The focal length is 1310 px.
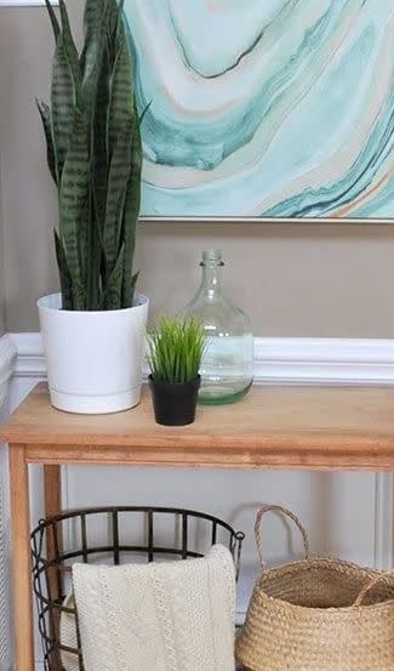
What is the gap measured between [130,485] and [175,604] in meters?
0.39

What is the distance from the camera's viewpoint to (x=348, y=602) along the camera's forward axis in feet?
7.74

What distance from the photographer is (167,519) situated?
245 centimetres

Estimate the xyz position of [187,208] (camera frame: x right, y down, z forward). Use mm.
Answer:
(-17, -221, 2260)

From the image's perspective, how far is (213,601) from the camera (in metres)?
2.11

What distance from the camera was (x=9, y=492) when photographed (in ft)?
7.68

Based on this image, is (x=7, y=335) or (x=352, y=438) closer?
(x=352, y=438)

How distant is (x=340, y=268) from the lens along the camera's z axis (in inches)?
89.9

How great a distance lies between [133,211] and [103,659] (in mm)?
716

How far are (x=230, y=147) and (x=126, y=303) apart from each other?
0.33 metres

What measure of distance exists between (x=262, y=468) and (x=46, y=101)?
73cm

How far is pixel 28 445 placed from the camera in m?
2.04

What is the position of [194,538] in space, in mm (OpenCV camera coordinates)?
(-4, 376, 2454)

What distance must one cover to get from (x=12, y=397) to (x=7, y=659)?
1.55 feet

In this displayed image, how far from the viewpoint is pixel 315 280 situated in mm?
2296

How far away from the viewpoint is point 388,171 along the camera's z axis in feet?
7.22

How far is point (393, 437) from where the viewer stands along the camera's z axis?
2008 millimetres

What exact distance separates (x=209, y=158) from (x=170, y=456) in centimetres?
53

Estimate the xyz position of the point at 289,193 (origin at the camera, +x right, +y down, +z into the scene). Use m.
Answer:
(0.16, -0.24, 2.23)
